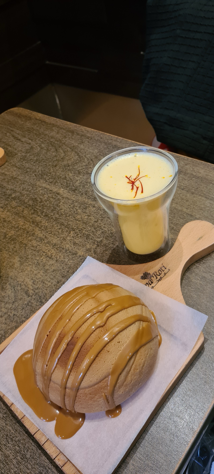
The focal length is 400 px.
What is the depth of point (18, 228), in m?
0.49
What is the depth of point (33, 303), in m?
0.40
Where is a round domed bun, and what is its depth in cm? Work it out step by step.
Location: (94, 348)
Endpoints: (52, 401), (136, 297)
Apparent size = sqrt((136 - 52)^2 + (401 - 297)^2) = 134 px
Physical size: about 10.2 cm
Distance = focal length * physical size / apparent size = 400 * 10.2 / 134 = 30.4 cm
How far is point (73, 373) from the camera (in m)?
0.29
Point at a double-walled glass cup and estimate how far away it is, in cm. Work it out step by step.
Location: (140, 213)
Endpoints: (131, 147), (146, 261)
Apparent size = sqrt((146 - 131)^2 + (261 - 147)^2) = 115 px
Physical size: about 11.1 cm
Distance = focal length * physical size / apparent size = 400 * 11.1 / 115 = 38.6 cm
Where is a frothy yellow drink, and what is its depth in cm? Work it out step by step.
Location: (133, 189)
Endpoints: (131, 153), (146, 253)
Apparent size = sqrt((146 - 131)^2 + (253 - 153)^2) = 101 px
Physical size: about 9.5 cm
Distance = focal length * physical size / apparent size = 400 * 9.5 / 101 = 37.6 cm
